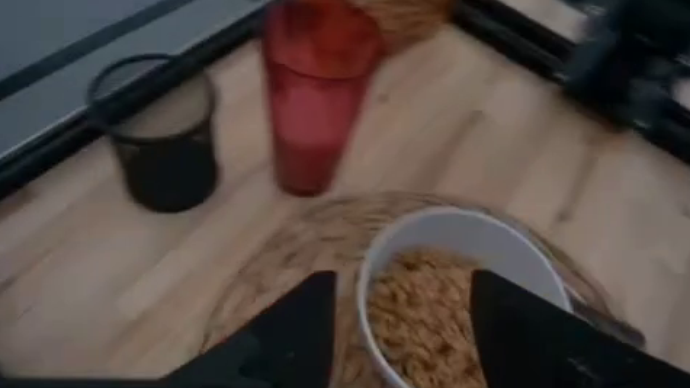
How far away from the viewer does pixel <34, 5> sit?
1.840 m

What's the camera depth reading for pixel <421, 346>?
0.316 m

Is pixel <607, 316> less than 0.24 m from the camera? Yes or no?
no

